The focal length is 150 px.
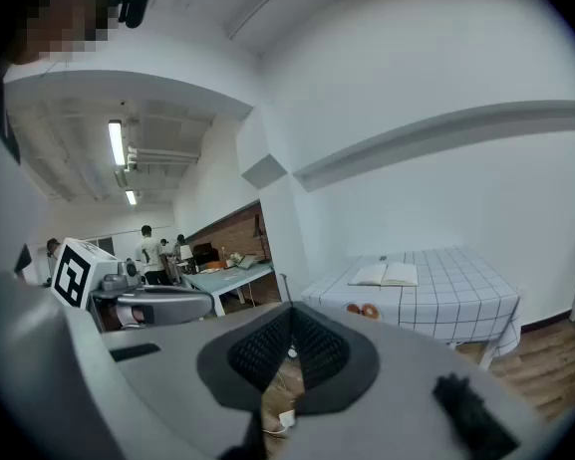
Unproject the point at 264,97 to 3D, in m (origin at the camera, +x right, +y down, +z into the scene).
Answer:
(-0.213, -1.165, 1.054)

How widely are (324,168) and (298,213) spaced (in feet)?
1.333

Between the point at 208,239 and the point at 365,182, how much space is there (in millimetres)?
2916

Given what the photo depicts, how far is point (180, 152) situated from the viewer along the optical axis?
90.04 inches

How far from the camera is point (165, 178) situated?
3427 mm

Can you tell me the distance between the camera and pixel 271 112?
42.03 inches

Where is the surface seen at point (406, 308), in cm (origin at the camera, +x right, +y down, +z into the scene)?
(36.4, 24.5, 35.8)

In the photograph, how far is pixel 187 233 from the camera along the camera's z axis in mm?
3666

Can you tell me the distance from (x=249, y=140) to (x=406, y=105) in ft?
3.715

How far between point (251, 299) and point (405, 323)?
2.097 meters

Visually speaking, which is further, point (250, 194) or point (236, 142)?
point (250, 194)

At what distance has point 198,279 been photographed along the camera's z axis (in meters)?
1.387

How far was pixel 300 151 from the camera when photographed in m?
1.034

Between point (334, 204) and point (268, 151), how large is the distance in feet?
2.030

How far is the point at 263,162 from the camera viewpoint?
3.539 feet

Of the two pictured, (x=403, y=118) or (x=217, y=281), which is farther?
(x=217, y=281)

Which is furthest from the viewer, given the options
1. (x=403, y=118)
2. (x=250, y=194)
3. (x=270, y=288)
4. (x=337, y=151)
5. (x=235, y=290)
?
(x=235, y=290)

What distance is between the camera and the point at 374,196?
2.905ft

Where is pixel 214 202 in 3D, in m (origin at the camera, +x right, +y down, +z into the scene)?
(-1.132, -0.421, 2.198)

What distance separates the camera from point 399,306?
374 mm

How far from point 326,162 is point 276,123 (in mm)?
546

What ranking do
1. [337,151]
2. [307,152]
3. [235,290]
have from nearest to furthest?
[337,151], [307,152], [235,290]

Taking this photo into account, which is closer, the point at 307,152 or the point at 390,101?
the point at 390,101
